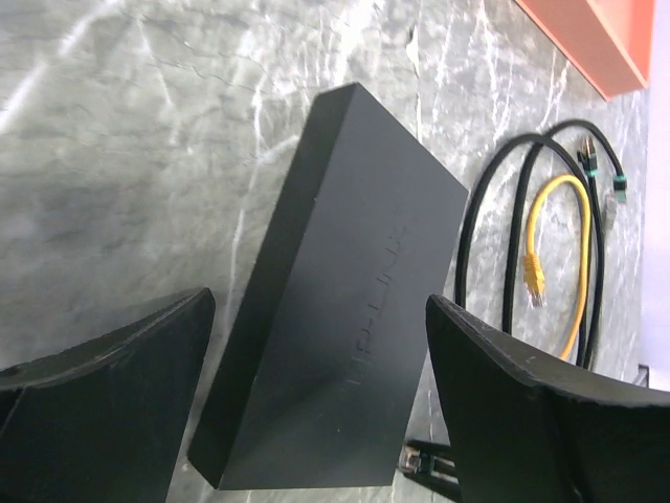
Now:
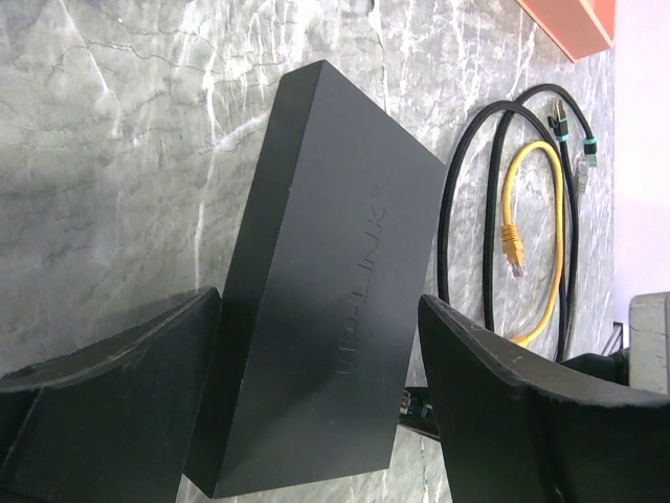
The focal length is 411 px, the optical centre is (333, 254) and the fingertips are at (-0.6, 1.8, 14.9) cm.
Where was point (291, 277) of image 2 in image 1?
[310, 281]
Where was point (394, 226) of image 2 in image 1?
[413, 245]
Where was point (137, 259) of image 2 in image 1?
[181, 256]
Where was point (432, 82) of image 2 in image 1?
[464, 112]
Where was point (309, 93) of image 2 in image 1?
[340, 113]
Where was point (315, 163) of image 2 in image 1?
[342, 178]
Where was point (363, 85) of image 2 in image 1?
[398, 111]
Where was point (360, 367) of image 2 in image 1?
[371, 380]
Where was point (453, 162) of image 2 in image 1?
[478, 189]
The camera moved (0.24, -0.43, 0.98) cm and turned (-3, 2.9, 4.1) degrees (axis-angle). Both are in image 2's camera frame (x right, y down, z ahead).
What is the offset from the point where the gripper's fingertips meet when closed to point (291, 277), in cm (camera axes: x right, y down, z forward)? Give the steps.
Same point in image 1: (310, 281)
Lens distortion: too large to triangulate
Depth ~ 14.6 cm
Right of the camera = (x - centre x) * depth / focal length = (291 - 333) * 14.6 / 411 = -1.5 cm
Down from the camera = (y - centre y) * depth / focal length = (277 - 254) * 14.6 / 411 = 0.8 cm
From the fingertips = (right, down, depth) - fingertips = (-1.5, 0.8, 14.6) - (-0.6, 1.8, 14.9) = (-0.9, -1.0, -0.3) cm
Between the fingers? maybe
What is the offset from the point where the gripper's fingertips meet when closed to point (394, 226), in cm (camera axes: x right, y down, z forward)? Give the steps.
Same point in image 1: (413, 245)
Lens distortion: small
Corrected for the turn = (413, 245) rotated by (3, -2.9, -4.1) degrees = (390, 219)
Shift in y = 219 - 226 = -7 px, too small to triangulate
Depth ~ 18.6 cm
Right of the camera = (x - centre x) * depth / focal length = (394 - 333) * 18.6 / 411 = 2.8 cm
Down from the camera = (y - centre y) * depth / focal length = (226 - 254) * 18.6 / 411 = -1.3 cm
From the fingertips = (right, down, depth) - fingertips = (2.8, -1.3, 18.6) - (-0.6, 1.8, 14.9) = (3.4, -3.1, 3.7) cm
Between the fingers? no
